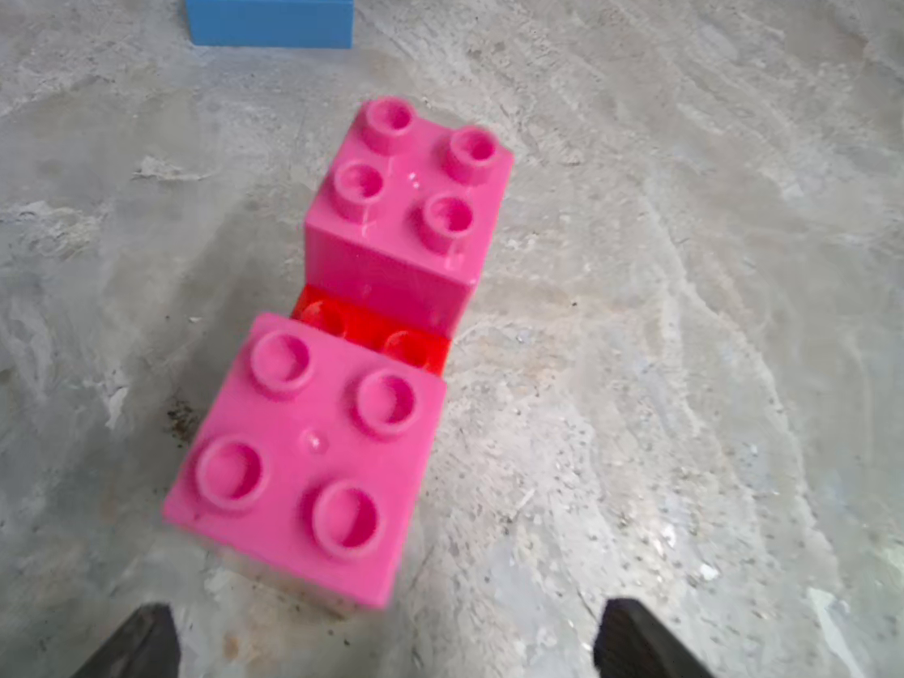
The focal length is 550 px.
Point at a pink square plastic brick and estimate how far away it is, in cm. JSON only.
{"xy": [300, 479], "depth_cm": 7.4}
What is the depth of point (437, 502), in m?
0.148
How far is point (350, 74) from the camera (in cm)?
21.7
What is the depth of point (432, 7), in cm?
24.3
